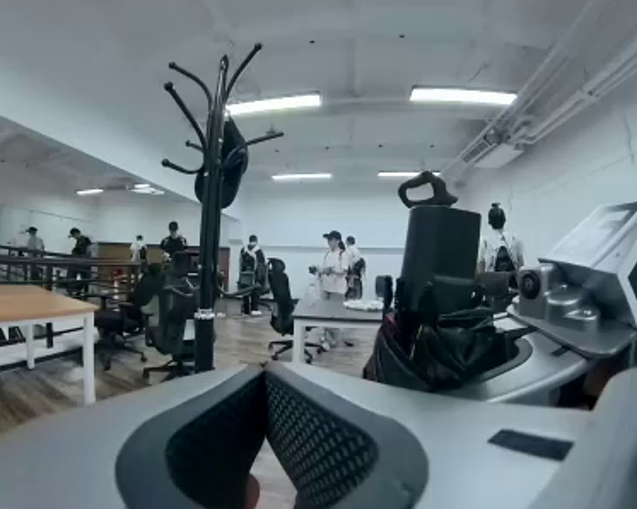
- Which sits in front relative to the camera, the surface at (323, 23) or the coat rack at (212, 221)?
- The coat rack at (212, 221) sits closer.
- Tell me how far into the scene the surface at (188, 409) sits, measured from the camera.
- The depth is 0.07 m.
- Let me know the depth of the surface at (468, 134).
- 4.23 m, roughly.
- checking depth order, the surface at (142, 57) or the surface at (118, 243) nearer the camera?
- It looks like the surface at (142, 57) is nearer.
